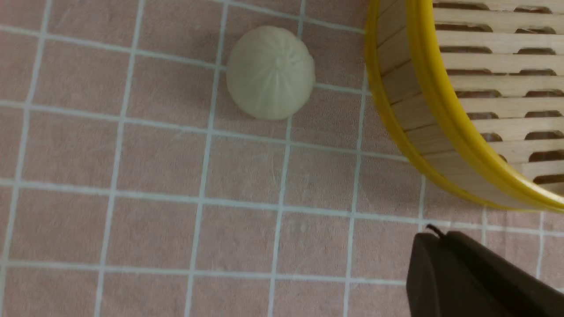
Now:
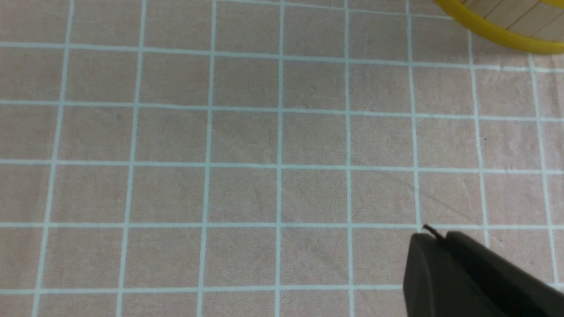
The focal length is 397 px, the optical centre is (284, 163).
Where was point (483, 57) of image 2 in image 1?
[434, 211]
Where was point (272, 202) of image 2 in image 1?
out of view
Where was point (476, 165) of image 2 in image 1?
out of view
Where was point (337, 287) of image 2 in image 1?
out of view
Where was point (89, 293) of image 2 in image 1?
out of view
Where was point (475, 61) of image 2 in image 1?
[421, 215]
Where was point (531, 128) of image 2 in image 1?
hidden
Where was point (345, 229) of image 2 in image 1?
out of view
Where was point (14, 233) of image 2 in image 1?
out of view
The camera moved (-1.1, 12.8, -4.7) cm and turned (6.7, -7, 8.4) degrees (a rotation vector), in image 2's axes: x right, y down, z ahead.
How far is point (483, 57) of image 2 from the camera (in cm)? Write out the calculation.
Same point in image 1: (434, 211)
Lens distortion: small
Without the rotation = (434, 211) rotated by (-6.7, 7, -8.4) degrees = (505, 235)
Shift in y = 235 - 57 = 178 px
Pixels from centre = 235 - 163 = 72 px
Depth = (focal length * move down - pixels from centre * move ahead) / shift = (397 * 12.8 - 72 * (-4.7)) / 178 = (5081.6 - (-338.4)) / 178 = 5420 / 178 = 30.4 cm
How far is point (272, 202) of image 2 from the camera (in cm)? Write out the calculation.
Same point in image 1: out of view, so can't triangulate
Depth ~ 26.8 cm
